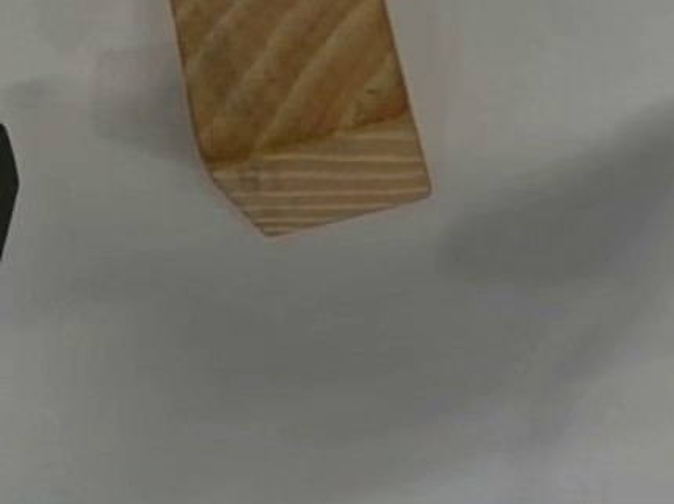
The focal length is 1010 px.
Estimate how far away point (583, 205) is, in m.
0.15
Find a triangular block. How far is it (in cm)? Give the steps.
Pixel: (290, 46)
Edges: (184, 81), (392, 28)
Span in the image = sqrt((392 - 184)**2 + (81 - 28)**2) = 215 px
True span ~ 2.5 cm
Distance from the camera = focal length * true span / span in the image = 1010 * 2.5 / 215 = 11.7 cm
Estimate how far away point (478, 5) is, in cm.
13.3
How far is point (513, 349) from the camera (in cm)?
15.9
